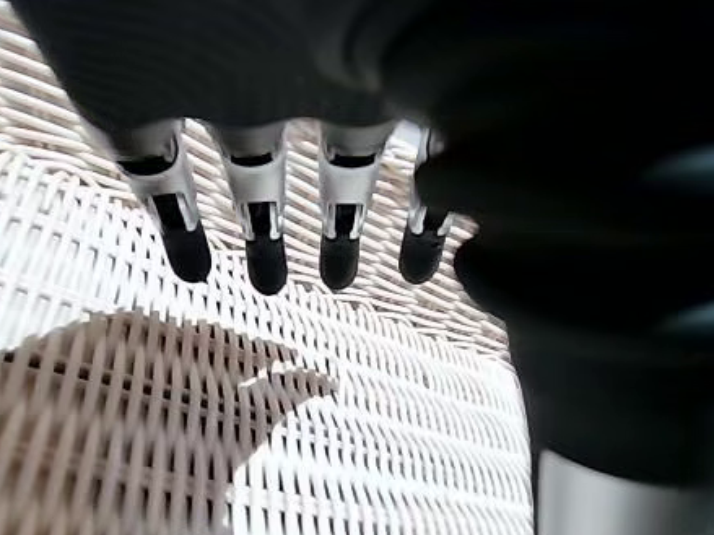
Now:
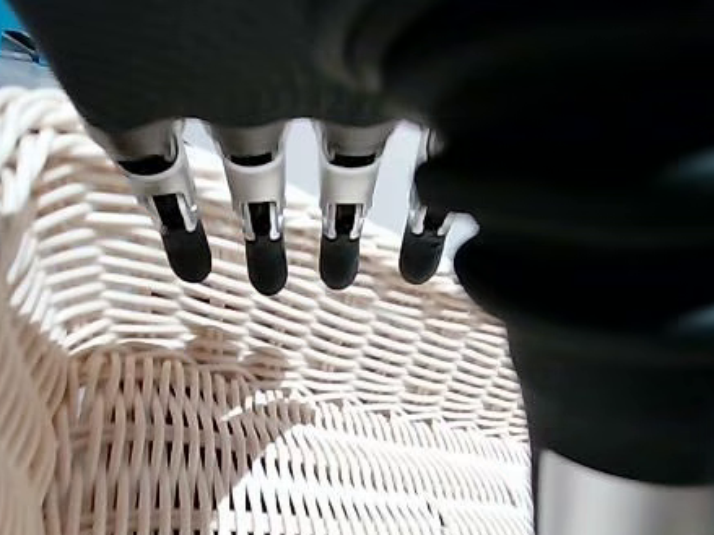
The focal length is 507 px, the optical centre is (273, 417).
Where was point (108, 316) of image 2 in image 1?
[4, 115]
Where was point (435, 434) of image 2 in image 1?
[354, 309]
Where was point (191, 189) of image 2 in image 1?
on the gripper
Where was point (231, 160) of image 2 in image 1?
on the gripper
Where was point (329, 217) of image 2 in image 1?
on the gripper
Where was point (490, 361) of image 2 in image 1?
hidden
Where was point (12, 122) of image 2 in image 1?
out of view
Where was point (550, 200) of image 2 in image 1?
on the gripper
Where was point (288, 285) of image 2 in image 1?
hidden
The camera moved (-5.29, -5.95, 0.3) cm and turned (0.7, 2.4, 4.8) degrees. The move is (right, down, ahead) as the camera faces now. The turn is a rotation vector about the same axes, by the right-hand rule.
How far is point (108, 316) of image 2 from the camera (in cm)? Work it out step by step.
Same point in image 1: (4, 115)
Lens distortion: small
Without the rotation = (4, 115) rotated by (-0.7, -2.4, -4.8) degrees = (-47, 141)
Disparity in y = 141 - 316 = -175 px
Pixels from centre = 141 - 417 = -276 px
Depth = (focal length * move down - pixels from centre * move ahead) / disparity = (507 * (-5.95) - (-276) * 0.3) / (-175) = (-3016.65 - (-82.8)) / (-175) = -2933.85 / (-175) = 16.8 cm
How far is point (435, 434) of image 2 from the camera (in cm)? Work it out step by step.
Same point in image 1: (354, 309)
Lens distortion: small
Without the rotation = (354, 309) rotated by (-0.7, -2.4, -4.8) degrees = (323, 311)
Disparity in y = 311 - 434 = -123 px
Pixels from centre = 311 - 417 = -106 px
Depth = (focal length * move down - pixels from centre * move ahead) / disparity = (507 * (-5.95) - (-106) * 0.3) / (-123) = (-3016.65 - (-31.8)) / (-123) = -2984.85 / (-123) = 24.3 cm
